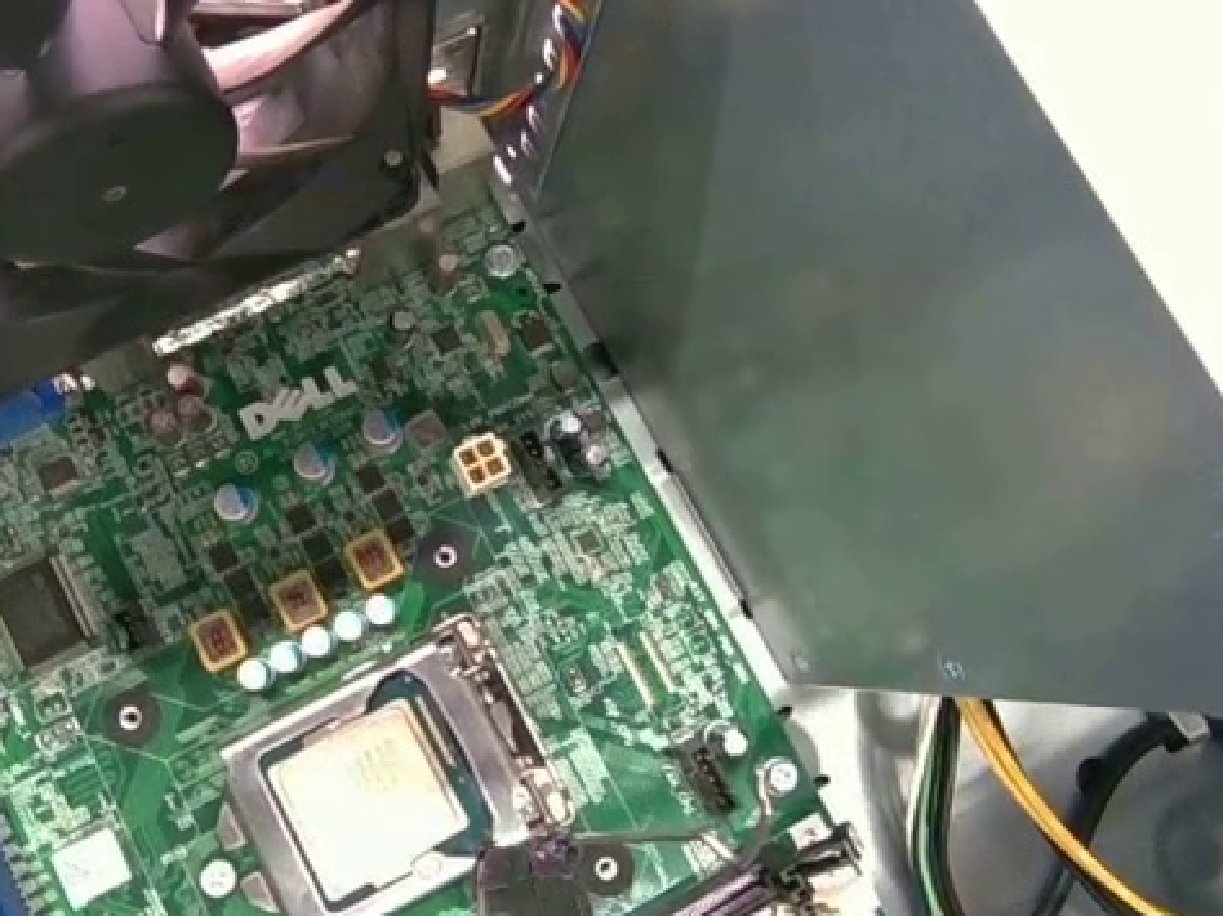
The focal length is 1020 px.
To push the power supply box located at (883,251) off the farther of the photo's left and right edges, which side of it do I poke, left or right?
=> right
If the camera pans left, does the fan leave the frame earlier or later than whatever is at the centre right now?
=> later
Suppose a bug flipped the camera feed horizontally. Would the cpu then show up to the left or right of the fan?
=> left
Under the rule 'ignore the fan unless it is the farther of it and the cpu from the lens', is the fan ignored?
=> yes
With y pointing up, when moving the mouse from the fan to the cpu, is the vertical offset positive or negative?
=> negative
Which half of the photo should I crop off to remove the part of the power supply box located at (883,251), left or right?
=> right
